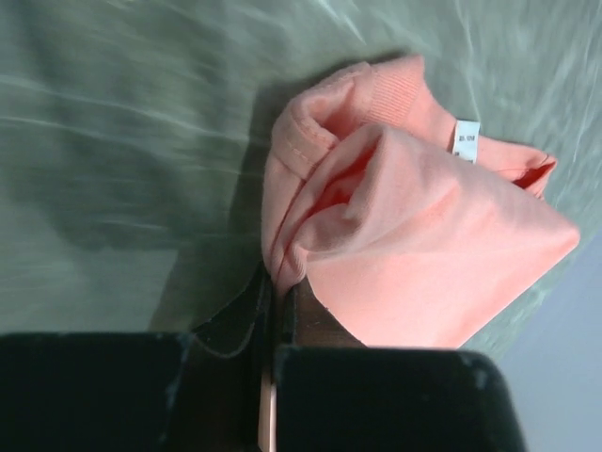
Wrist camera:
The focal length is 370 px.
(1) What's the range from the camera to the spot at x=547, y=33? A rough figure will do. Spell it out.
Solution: seven inches
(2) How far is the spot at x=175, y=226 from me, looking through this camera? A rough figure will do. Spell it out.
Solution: five inches
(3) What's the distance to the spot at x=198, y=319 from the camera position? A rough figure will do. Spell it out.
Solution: six inches
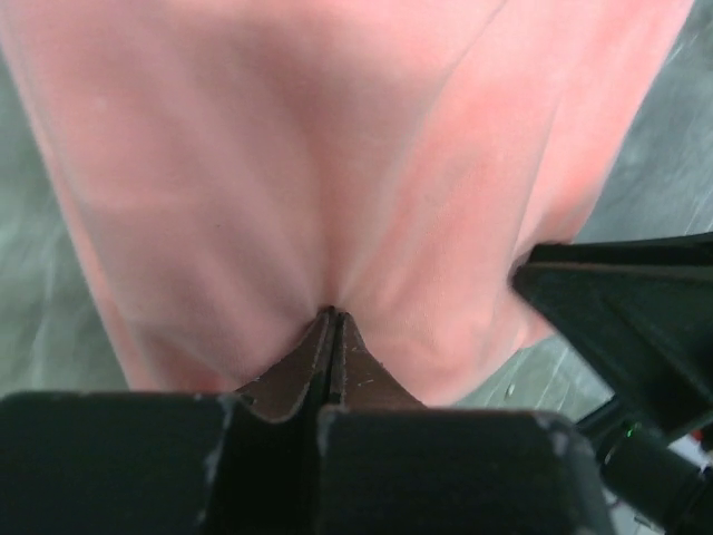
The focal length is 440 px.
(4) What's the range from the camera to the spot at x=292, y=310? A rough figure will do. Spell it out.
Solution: five inches
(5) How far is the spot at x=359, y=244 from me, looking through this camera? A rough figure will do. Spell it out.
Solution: six inches
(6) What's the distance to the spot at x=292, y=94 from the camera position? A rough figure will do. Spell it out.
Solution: five inches
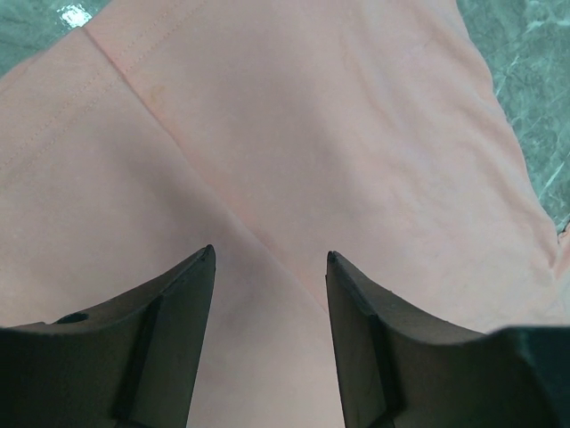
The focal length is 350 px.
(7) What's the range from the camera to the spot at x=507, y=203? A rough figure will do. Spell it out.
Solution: twelve inches
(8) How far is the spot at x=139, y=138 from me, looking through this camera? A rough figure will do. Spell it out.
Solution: seven inches
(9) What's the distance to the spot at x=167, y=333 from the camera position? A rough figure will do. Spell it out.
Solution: four inches
